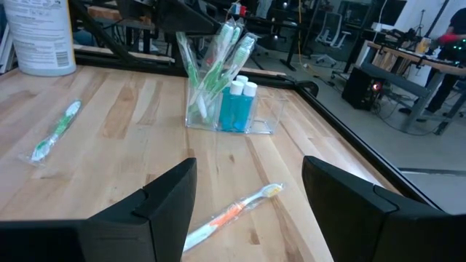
Q: Tool tip moves 7 inches along its heading. Still short of the wrapped orange toothbrush at x=234, y=211 afterwards? Answer yes or no.
A: no
Q: How far is the wrapped orange toothbrush at x=234, y=211 displaced sideways from the gripper fingers? Reply in plain English.
A: My estimate is 0.3 inches to the left.
